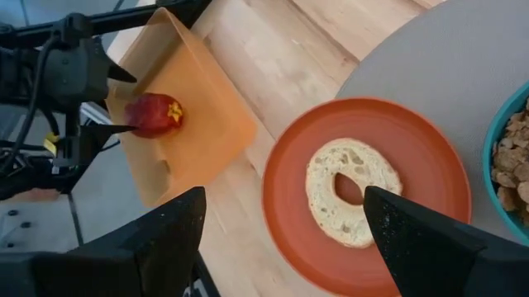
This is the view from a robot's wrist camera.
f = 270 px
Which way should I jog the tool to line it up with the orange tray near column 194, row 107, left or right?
left
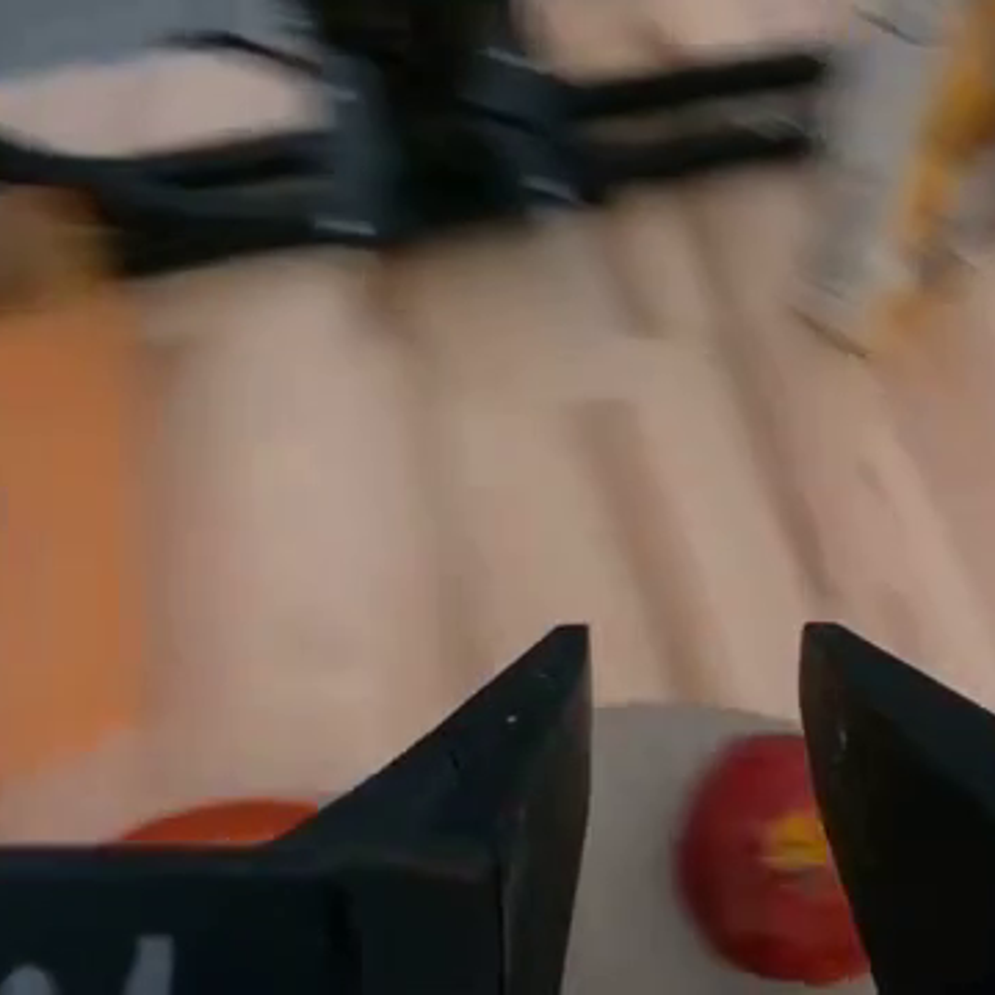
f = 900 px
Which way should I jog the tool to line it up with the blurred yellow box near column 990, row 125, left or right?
right
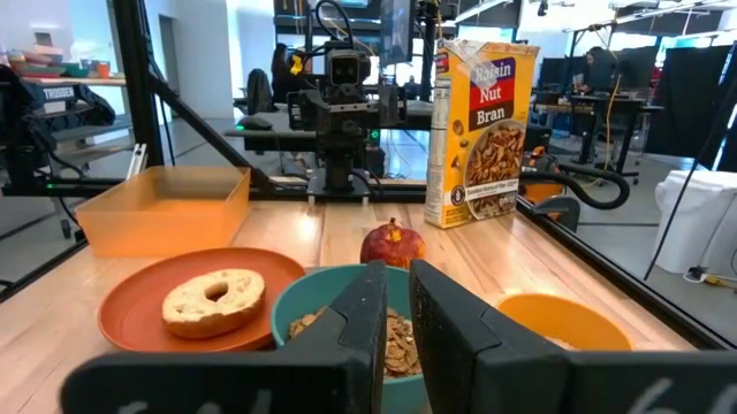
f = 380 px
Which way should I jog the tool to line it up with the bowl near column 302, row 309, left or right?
left
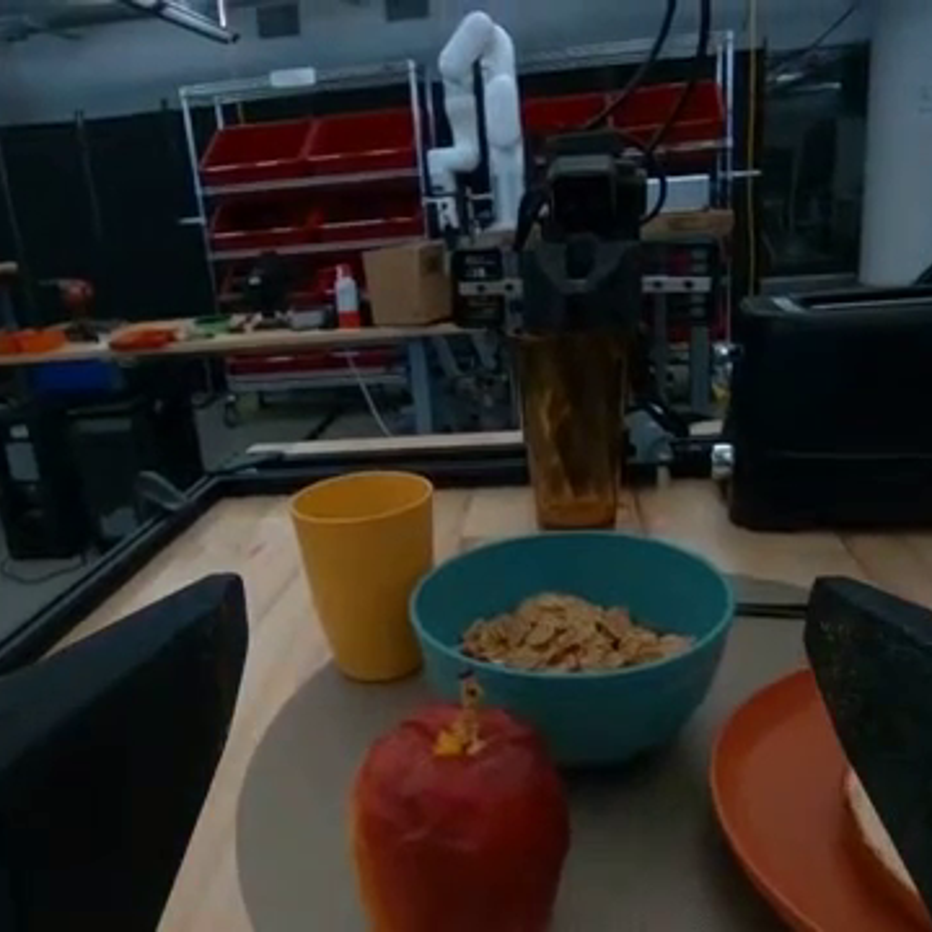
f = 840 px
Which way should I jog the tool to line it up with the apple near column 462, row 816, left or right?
left
